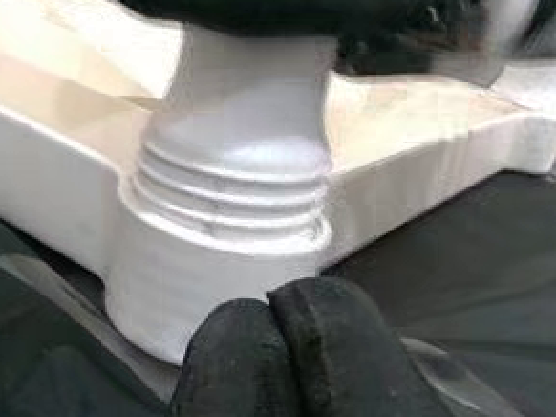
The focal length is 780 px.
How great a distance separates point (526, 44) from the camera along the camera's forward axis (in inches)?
8.97

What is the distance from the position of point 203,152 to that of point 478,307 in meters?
0.153

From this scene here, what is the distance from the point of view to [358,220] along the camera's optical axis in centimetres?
29.5

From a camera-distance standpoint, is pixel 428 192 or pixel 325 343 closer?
pixel 325 343

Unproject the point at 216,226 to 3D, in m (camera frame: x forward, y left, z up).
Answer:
(0.190, 0.015, -0.005)

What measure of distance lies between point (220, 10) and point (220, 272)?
0.069 m

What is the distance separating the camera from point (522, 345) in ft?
0.905

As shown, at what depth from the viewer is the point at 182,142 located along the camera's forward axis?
187 millimetres

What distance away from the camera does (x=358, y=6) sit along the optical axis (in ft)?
0.545

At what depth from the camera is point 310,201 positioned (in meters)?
0.198

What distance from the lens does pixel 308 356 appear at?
0.075 meters

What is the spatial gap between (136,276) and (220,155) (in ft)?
0.132

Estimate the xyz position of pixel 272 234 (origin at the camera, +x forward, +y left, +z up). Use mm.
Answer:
(194, 1, -7)

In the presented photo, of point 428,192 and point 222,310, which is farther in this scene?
point 428,192

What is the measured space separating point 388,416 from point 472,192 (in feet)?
1.267

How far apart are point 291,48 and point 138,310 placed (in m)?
0.078

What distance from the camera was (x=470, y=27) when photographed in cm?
21.2

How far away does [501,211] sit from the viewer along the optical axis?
42.3 centimetres

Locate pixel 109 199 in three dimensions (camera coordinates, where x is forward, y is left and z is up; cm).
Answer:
(21.6, 4.7, 0.2)

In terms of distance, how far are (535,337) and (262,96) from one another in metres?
0.160
